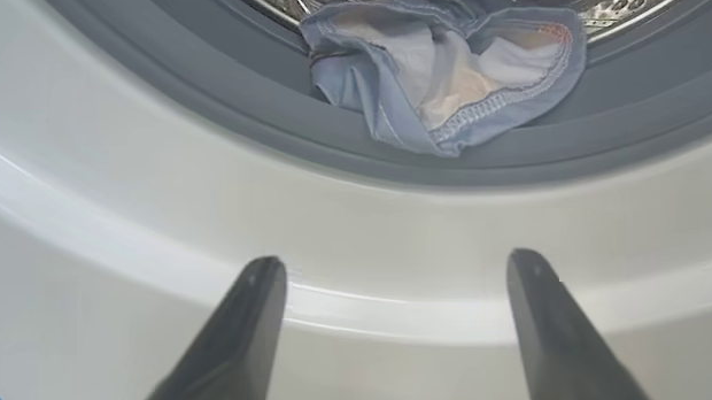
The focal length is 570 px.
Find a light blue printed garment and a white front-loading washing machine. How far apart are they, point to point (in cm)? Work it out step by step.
Light blue printed garment: at (450, 63), depth ~ 21.8 cm
White front-loading washing machine: at (12, 132), depth ~ 20.3 cm
Gap across the image ~ 16.3 cm
Depth gap = 21.8 - 20.3 = 1.5 cm
Straight-line distance = sqrt(gap across the image**2 + depth gap**2) = sqrt(16.3**2 + 1.5**2) = 16.4 cm
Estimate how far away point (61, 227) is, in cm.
22.0
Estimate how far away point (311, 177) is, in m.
0.218
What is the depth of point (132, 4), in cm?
17.5
